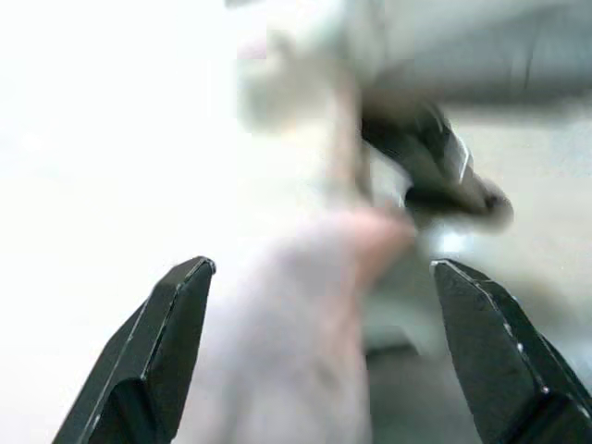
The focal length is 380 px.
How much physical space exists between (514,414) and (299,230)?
0.411 ft

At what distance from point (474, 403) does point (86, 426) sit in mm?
78

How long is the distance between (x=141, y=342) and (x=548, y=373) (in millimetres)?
74

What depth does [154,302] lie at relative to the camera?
8.1 cm

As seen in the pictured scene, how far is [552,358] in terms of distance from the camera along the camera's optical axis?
0.069 m

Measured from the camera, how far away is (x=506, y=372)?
0.238 ft

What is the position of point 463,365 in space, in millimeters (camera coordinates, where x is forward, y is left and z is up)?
(91, -40, -35)

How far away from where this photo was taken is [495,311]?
7.9 centimetres

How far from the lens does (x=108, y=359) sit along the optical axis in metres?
0.070

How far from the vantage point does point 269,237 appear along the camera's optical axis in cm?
17.5

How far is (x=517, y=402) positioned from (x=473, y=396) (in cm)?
1.8

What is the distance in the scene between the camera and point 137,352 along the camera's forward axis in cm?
7.0

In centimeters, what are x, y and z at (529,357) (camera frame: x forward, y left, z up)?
(6.8, -4.2, -2.5)

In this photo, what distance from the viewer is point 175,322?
0.079m

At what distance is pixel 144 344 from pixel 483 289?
7.3cm

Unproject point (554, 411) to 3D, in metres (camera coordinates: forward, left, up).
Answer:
(0.064, -0.043, -0.032)

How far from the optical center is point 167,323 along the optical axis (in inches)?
2.99

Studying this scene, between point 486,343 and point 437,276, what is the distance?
0.108ft
